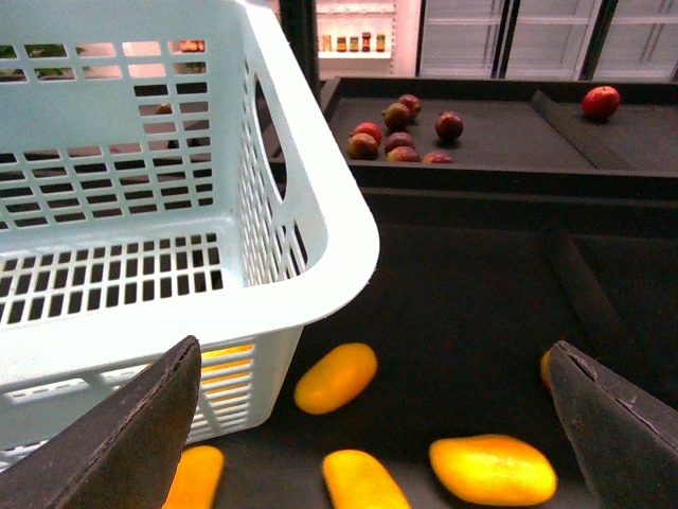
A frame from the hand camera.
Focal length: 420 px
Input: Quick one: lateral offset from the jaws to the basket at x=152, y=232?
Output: Left 181 mm.
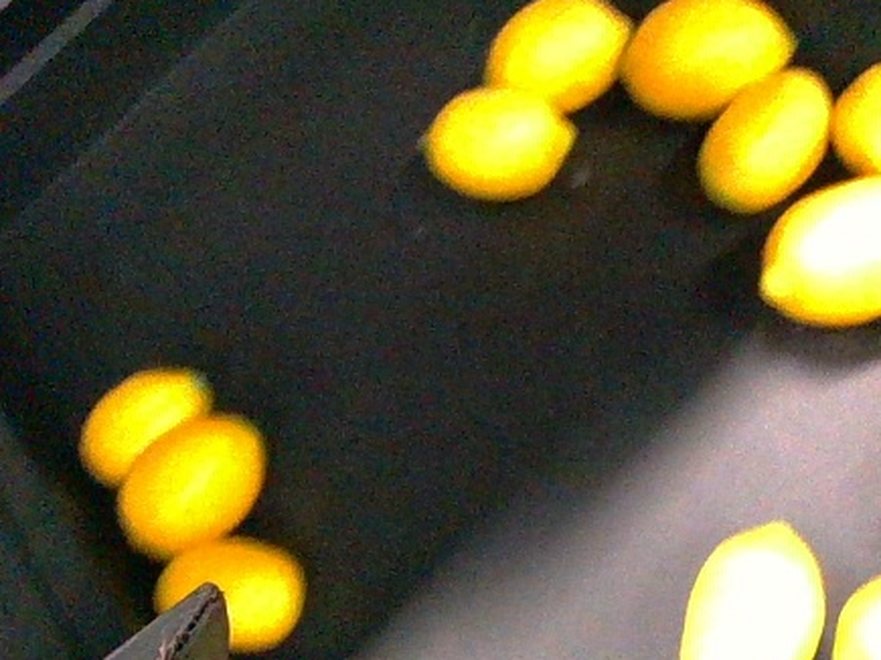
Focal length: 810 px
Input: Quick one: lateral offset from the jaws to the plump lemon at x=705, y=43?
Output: Right 107 mm.
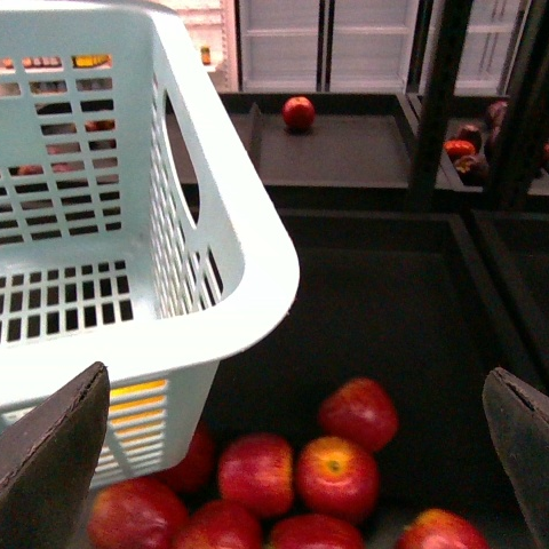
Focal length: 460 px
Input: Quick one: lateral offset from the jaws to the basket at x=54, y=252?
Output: Left 178 mm.
